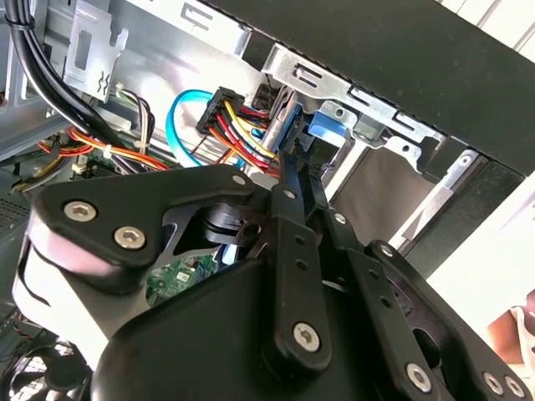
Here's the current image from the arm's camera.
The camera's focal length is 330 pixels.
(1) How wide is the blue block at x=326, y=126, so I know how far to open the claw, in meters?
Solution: 0.010 meters
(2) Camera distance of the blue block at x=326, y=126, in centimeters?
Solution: 14.8 centimeters
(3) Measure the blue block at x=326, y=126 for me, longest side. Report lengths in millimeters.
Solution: 16 millimeters
